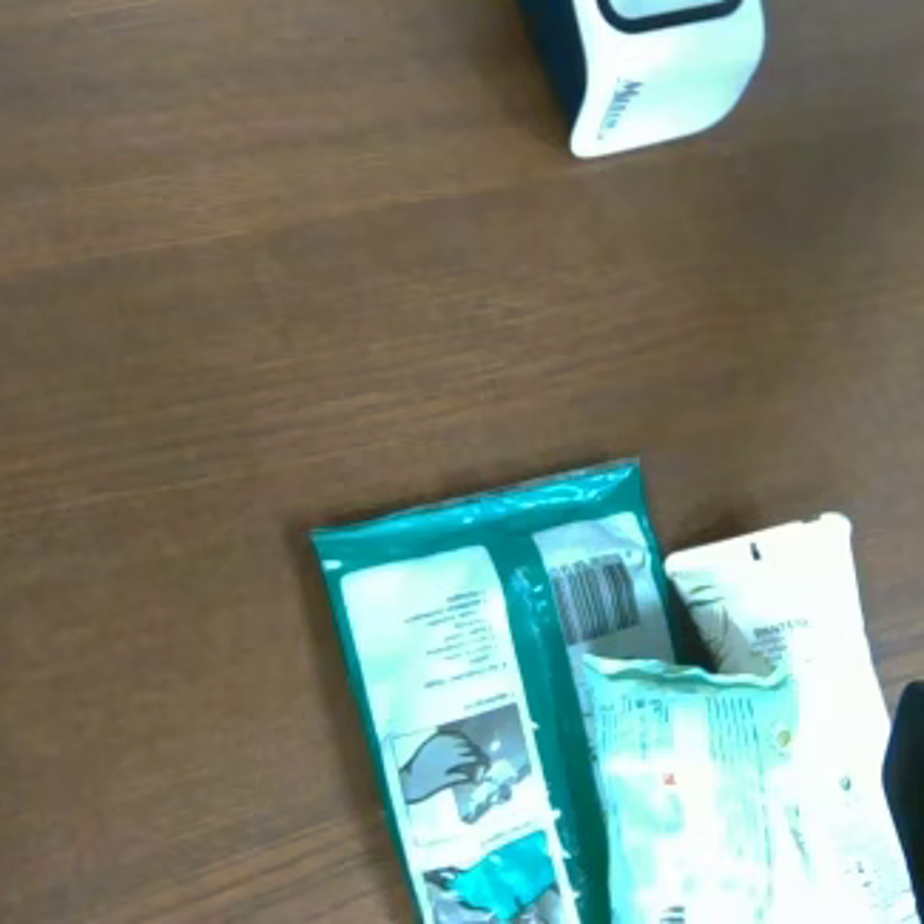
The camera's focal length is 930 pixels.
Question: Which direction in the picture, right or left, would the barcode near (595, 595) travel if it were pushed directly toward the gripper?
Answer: Left.

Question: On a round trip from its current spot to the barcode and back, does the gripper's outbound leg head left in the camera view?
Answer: No.

